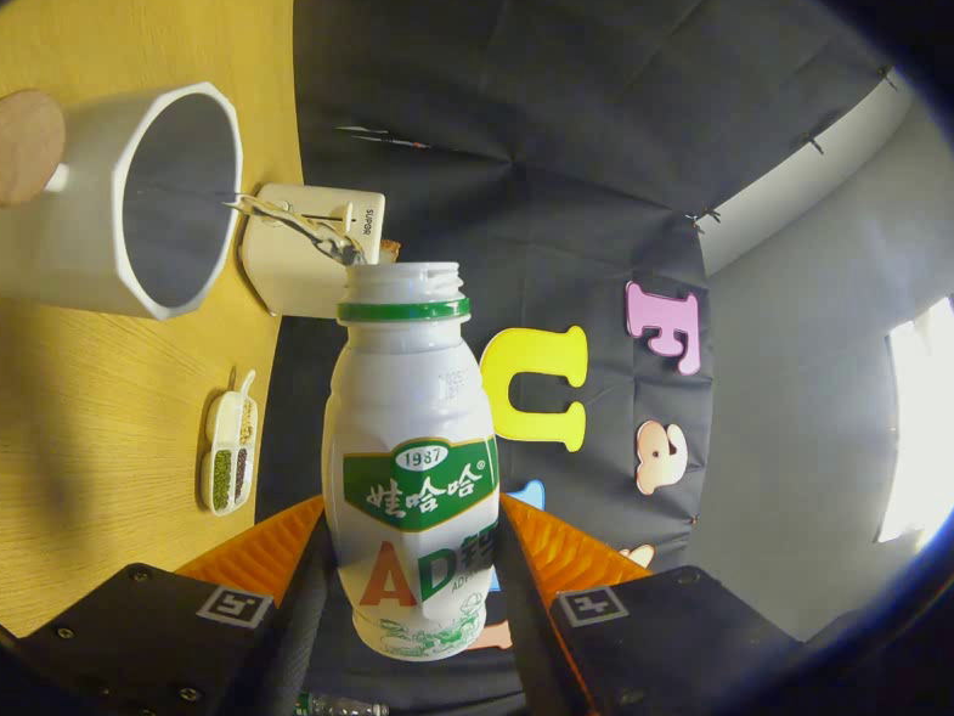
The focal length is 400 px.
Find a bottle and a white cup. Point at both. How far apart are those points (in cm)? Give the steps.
Bottle: at (412, 492), depth ~ 10.0 cm
White cup: at (114, 246), depth ~ 9.0 cm
Difference across the image ~ 11.9 cm
Depth difference = 10.0 - 9.0 = 1.0 cm
Straight-line distance = sqrt(difference across the image**2 + depth difference**2) = sqrt(11.9**2 + 1.0**2) = 11.9 cm
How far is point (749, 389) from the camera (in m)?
2.04
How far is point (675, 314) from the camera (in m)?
1.23
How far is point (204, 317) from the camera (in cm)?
39.8
